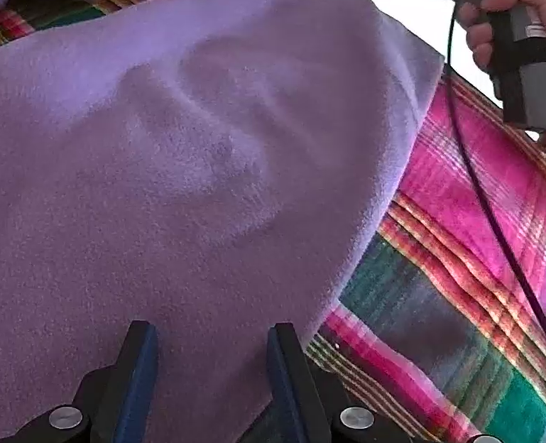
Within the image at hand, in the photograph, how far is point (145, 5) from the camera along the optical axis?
0.20 metres

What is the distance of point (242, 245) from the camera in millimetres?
147

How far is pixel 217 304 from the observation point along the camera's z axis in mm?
133

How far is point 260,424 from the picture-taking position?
4.83 inches

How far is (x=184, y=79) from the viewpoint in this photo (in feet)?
0.59

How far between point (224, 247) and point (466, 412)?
0.11 meters

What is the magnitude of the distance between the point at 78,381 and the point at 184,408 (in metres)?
0.03

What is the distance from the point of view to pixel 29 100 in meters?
0.14

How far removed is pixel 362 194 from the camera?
0.17m

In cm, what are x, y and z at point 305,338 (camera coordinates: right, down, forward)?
(1.1, 3.8, 13.8)

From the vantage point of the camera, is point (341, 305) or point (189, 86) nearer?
point (341, 305)

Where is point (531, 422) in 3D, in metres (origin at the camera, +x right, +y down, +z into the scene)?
(0.117, 0.086, 0.153)

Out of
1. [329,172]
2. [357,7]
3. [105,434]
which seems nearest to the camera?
[105,434]

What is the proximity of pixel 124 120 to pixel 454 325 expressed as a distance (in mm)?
155

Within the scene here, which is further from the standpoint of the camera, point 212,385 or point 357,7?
point 357,7

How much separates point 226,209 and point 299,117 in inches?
2.46

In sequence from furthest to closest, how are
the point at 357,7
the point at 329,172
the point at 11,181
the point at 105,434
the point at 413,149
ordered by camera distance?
the point at 357,7 → the point at 413,149 → the point at 329,172 → the point at 11,181 → the point at 105,434

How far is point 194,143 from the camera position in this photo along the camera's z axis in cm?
16.3

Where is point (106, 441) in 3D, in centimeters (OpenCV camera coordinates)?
(-2.9, 4.1, 6.9)

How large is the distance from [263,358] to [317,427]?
53mm

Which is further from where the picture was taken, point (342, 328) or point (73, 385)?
point (342, 328)

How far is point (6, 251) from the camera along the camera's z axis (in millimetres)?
119

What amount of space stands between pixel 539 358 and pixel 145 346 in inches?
6.97
